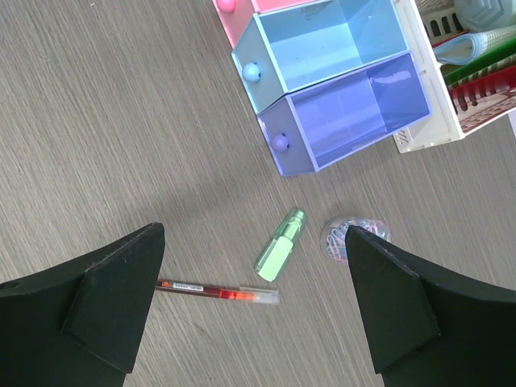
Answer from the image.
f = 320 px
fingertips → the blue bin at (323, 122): 26.3 centimeters
